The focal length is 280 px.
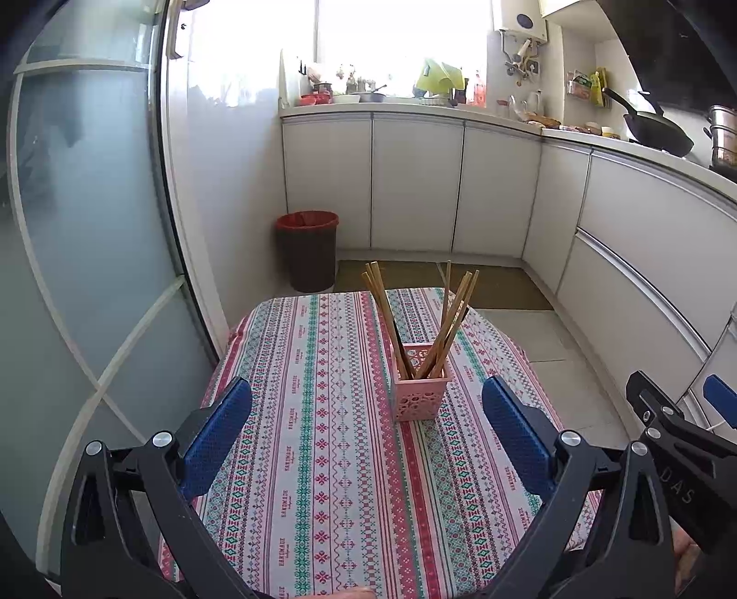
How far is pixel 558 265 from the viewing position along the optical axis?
39.71 inches

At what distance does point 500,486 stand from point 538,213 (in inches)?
49.26

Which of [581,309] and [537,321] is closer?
[581,309]

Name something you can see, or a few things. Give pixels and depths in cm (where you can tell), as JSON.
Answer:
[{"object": "pink holder", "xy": [420, 391], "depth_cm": 36.6}, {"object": "red liner", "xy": [307, 220]}, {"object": "worktop", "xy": [322, 460], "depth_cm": 34.8}]

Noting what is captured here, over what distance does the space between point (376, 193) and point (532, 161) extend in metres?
0.773

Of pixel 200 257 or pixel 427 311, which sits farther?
pixel 427 311

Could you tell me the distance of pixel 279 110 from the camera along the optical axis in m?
0.982

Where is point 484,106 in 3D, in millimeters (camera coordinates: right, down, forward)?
(721, -1215, 1357)

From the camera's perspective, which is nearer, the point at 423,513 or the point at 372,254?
the point at 423,513

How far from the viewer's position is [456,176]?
45.11 inches

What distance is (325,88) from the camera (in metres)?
1.359

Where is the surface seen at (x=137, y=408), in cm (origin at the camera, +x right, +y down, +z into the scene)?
(-32.3, 15.0, 27.7)

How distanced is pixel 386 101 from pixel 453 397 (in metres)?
1.576

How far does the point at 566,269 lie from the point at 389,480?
3.472 feet

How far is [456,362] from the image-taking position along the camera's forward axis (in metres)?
0.511

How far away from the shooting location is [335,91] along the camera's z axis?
1398 mm

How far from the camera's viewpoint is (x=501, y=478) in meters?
0.311

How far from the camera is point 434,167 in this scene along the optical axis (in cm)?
113.0
